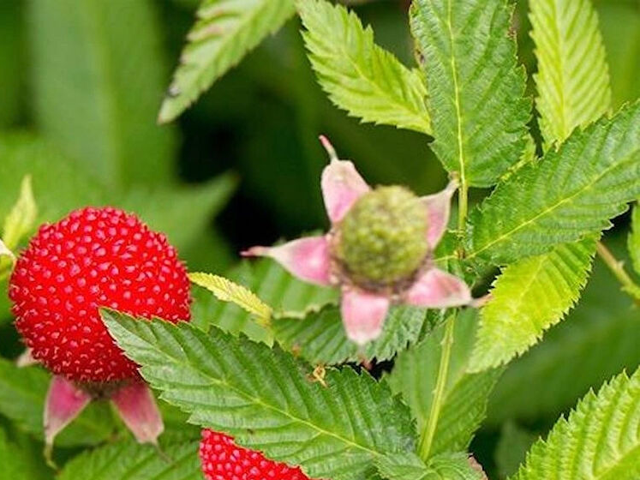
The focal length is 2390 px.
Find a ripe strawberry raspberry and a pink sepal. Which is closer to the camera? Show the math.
Ripe strawberry raspberry: at (74, 304), depth: about 31.9 cm
Pink sepal: at (301, 258), depth: about 28.1 cm
Depths: 28.1 < 31.9
Closer to the camera: pink sepal
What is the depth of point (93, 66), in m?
0.453
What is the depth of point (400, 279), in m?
0.276
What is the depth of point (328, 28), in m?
0.307
